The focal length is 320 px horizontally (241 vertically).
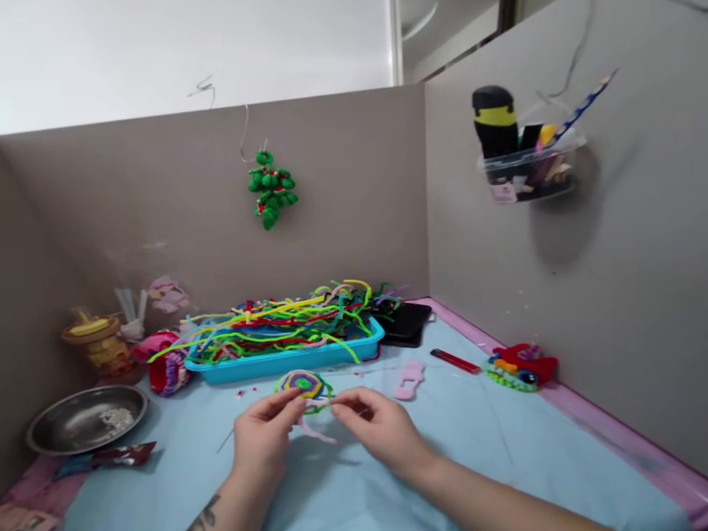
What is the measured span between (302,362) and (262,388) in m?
0.091

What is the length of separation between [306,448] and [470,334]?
421mm

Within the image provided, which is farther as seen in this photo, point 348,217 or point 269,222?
point 348,217

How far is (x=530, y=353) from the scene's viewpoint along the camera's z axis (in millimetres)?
526

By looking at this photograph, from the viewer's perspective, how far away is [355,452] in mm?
388

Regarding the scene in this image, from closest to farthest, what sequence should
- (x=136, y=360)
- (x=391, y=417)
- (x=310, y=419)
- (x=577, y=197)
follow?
(x=391, y=417), (x=577, y=197), (x=310, y=419), (x=136, y=360)

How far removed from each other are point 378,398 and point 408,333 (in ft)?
1.074

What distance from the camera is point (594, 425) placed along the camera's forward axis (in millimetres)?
431

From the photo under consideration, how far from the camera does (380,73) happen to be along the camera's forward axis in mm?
1949

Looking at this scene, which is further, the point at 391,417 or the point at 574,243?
the point at 574,243

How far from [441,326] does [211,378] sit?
18.96 inches

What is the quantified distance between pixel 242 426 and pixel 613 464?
417 mm

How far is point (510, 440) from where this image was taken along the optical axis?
1.348 ft

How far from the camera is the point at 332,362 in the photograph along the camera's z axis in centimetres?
56.1

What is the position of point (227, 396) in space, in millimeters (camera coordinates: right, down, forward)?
(-215, 298, 502)

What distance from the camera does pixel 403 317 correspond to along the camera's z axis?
0.740 metres

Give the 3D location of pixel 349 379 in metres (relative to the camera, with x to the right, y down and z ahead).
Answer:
(-0.008, 0.261, 0.532)

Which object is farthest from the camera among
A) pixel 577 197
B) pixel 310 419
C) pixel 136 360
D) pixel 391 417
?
pixel 136 360

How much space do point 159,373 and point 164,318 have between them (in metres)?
0.181

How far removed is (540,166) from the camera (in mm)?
381

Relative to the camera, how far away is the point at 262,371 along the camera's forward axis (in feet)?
1.753

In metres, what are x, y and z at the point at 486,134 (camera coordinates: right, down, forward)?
(0.135, -0.180, 0.372)

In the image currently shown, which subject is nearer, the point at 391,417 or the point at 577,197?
the point at 391,417
